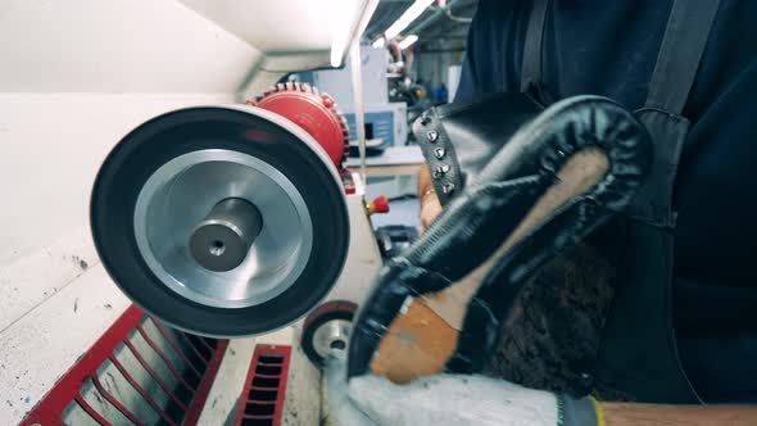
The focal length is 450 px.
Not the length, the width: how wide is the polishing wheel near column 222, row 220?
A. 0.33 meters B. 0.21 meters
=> B. 0.21 meters
